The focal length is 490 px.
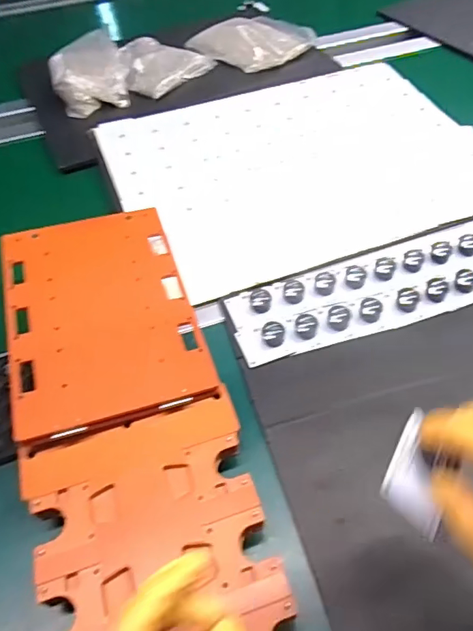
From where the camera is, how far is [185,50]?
0.838 m

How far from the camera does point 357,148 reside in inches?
26.48

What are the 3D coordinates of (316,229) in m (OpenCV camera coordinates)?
(0.094, -0.101, 0.575)

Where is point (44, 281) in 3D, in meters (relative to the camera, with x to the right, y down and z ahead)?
(-0.182, -0.032, 0.466)

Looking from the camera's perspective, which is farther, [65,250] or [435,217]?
[435,217]

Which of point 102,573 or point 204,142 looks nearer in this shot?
point 102,573

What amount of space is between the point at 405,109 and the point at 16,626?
753 millimetres

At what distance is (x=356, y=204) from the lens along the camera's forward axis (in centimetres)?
59.8

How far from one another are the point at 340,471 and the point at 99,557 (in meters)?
0.191

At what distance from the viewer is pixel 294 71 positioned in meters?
0.797

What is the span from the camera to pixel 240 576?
328mm

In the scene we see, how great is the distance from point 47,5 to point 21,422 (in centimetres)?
109.5

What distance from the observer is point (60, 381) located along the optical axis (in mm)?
399

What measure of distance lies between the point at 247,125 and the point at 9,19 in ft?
2.431

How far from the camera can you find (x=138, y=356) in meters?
0.419

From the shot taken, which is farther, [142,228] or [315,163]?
[315,163]

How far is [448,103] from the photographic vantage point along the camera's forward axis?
126.5cm

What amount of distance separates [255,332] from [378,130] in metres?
0.394

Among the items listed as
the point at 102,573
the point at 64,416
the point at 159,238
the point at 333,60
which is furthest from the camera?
the point at 333,60

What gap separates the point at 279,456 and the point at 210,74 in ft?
2.100

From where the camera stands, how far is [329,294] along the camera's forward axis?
1.664ft

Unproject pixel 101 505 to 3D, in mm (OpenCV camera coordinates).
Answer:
(-99, 140, 361)

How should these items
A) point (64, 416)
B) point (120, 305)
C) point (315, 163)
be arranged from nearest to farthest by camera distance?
point (64, 416) < point (120, 305) < point (315, 163)
